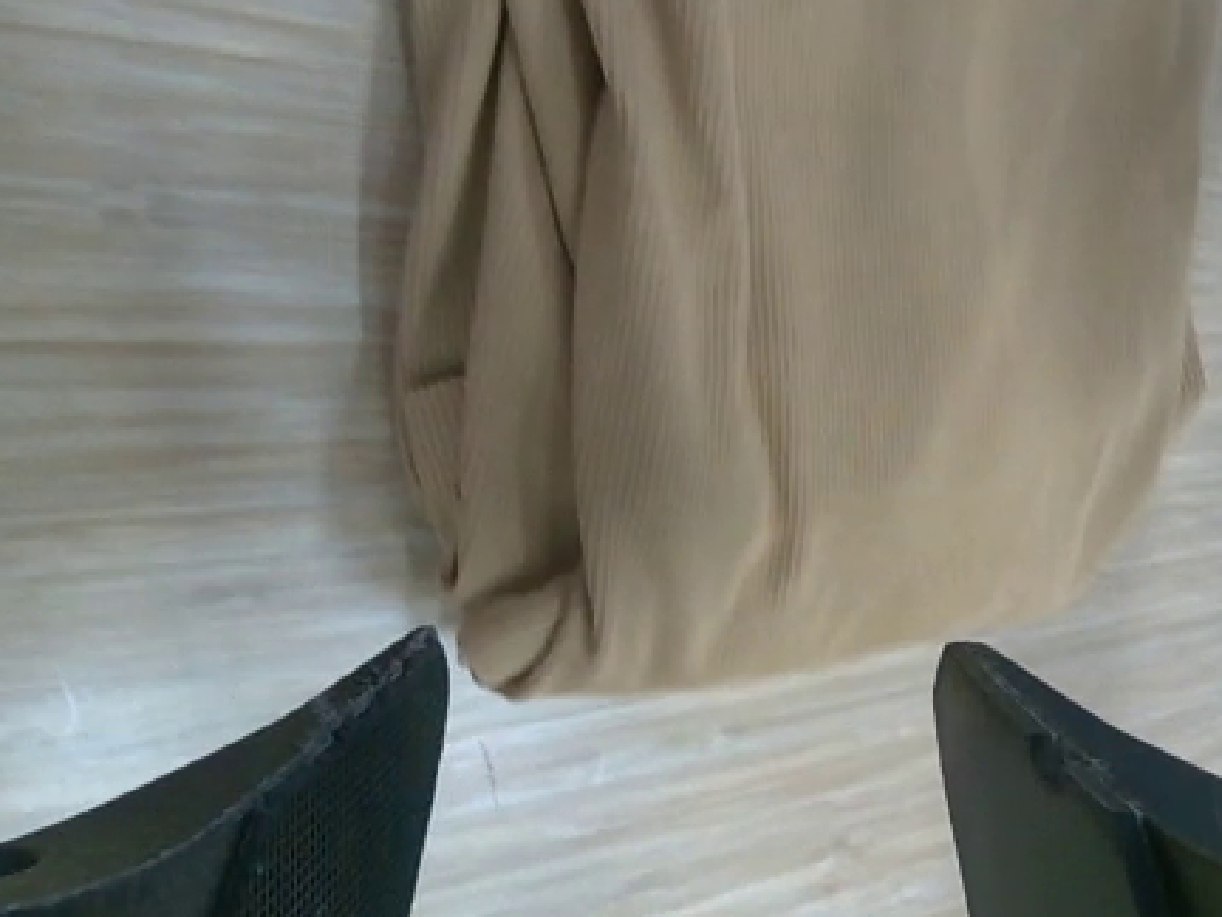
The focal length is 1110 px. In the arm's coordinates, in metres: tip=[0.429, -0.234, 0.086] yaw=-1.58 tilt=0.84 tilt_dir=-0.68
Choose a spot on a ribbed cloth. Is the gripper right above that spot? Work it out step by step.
Ribbed cloth: pixel (799, 363)
Where the gripper would land: (568, 588)
Gap right in the picture ≈ 0.046 m
Gap up in the picture ≈ 0.033 m
Picture right, in the arm's axes = (cos(yaw), sin(yaw)) = (cos(-1.58), sin(-1.58)) = (-0.009, -1.000)
Picture up, in the arm's axes = (-sin(yaw), cos(yaw)) = (1.000, -0.009)
Move = gap right × picture right + gap up × picture up = 0.046 × (-0.009, -1.000) + 0.033 × (1.000, -0.009) = (0.033, -0.046) m
New position = tip + move = (0.429, -0.234) + (0.033, -0.046) = (0.462, -0.280) m
Length of the move = √(0.033² + (-0.046)²) = 0.057 m
Lined up (within 0.02 m)? 0.057 ≥ 0.02, so no
